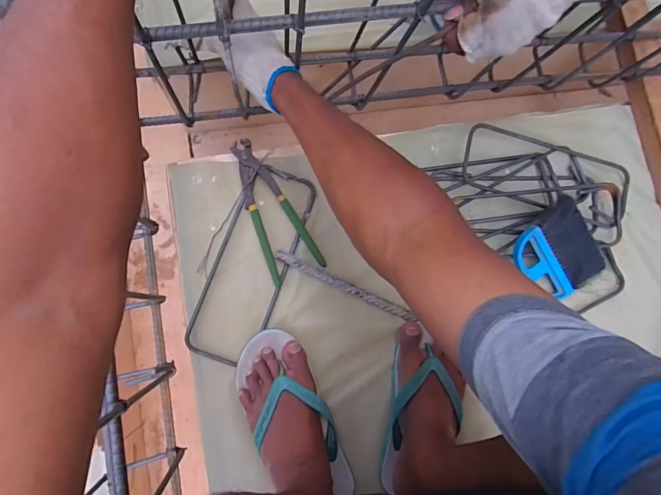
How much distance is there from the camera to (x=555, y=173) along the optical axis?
647mm

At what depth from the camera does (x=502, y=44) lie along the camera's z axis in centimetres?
39.2

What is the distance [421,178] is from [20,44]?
0.273m

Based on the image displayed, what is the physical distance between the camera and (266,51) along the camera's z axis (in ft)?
1.499

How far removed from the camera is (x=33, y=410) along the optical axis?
0.445 feet

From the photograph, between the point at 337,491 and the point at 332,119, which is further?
the point at 337,491

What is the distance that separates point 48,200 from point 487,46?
40.6 cm

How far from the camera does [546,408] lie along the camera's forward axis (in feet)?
0.657

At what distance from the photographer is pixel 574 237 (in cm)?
58.8

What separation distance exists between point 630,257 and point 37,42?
80.1 centimetres

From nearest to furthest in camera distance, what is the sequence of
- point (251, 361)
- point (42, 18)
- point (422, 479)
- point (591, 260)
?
point (42, 18) < point (422, 479) < point (251, 361) < point (591, 260)

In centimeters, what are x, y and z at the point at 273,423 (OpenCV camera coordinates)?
(-7.6, 23.6, 51.4)

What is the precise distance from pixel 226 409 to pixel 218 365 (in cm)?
6.3

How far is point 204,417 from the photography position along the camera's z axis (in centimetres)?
54.4

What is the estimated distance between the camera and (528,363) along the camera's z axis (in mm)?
212

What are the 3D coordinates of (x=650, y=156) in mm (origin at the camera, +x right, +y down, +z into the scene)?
(525, -149, 643)

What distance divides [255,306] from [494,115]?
0.656 metres

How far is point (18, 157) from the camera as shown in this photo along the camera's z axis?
162mm

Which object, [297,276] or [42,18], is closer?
[42,18]

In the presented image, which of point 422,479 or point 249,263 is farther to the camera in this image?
point 249,263

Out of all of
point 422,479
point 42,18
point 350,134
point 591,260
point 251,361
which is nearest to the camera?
point 42,18

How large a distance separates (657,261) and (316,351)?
1.939ft

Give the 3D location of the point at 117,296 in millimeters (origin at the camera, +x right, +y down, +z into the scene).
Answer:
(-109, 25, 198)
